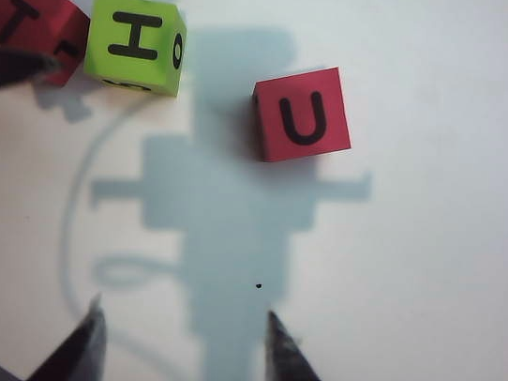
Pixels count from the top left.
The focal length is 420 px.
In a straight line, how far is the red block at pixel x=300, y=111 from the fingertips? Reply in plain English.
From the end effector fingertips to the red block at pixel x=300, y=111 it is 18.2 cm.

I'd like the distance from the camera to the green block at pixel x=136, y=42. Reply in plain English.
The estimated depth of the green block at pixel x=136, y=42 from the camera is 26.2 cm.

By how much, and which way, is the green block at pixel x=136, y=42 off to the side of the gripper? Reply in plain English.
Lining my fingers up with the green block at pixel x=136, y=42 takes a sideways move of 4.9 cm to the left.

How far above or below the gripper's pointing line does the green block at pixel x=136, y=42 sit in the in-hand camera? Reply in plain English.
In the tool frame, the up-or-down offset from the tool line to the green block at pixel x=136, y=42 is 0.3 cm up.

